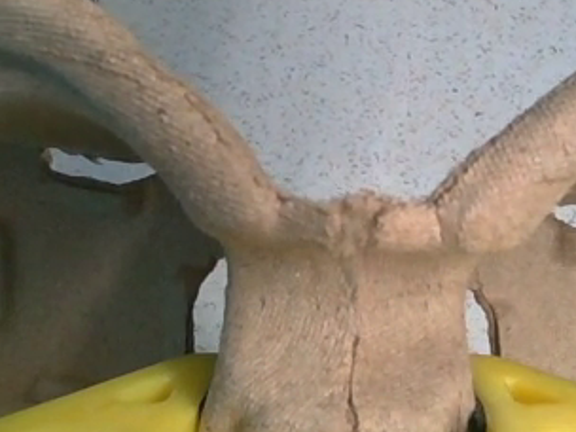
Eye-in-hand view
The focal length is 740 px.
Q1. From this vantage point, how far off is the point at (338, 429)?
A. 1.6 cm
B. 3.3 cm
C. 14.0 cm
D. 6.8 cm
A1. D. 6.8 cm

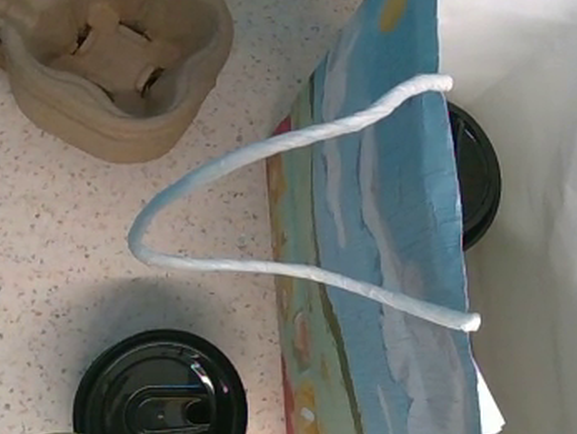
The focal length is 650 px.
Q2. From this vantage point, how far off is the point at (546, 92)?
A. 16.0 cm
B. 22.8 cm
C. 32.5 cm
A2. C. 32.5 cm

